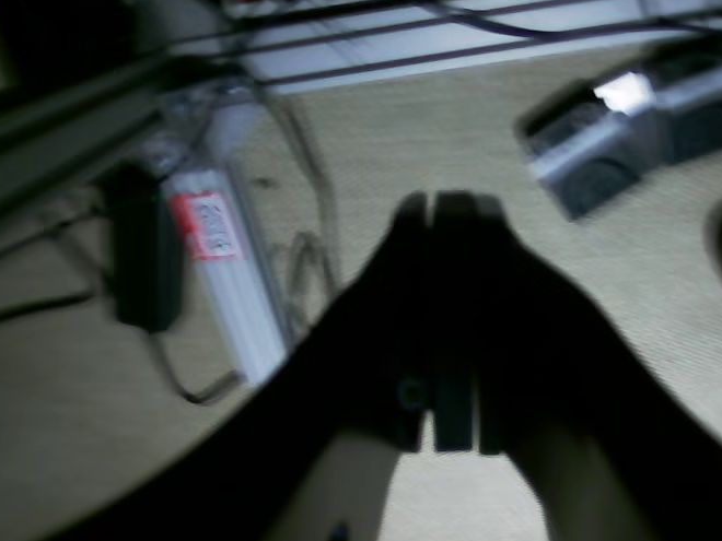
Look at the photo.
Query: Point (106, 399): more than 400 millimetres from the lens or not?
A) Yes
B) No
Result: A
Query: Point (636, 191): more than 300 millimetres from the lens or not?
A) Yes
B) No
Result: A
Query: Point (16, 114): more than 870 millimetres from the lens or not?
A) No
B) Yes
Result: A
